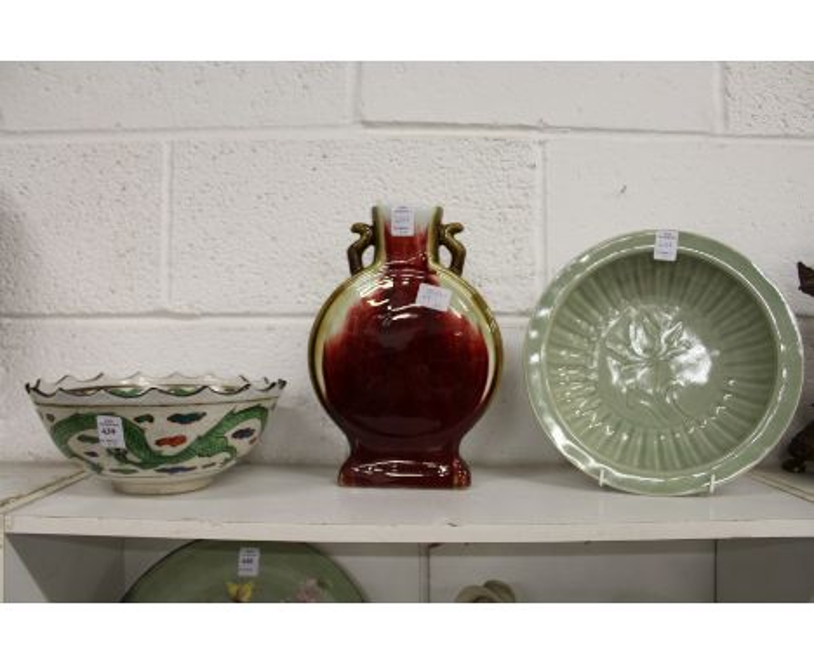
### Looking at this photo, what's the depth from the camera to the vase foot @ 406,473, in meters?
0.938 m.

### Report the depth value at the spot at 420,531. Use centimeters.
81.7 cm.

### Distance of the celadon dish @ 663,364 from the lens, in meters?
0.972 m.

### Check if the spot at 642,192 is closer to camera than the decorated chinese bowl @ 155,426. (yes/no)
No.

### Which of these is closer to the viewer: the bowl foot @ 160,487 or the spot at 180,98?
The bowl foot @ 160,487.

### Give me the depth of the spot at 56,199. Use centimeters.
109.4 cm.

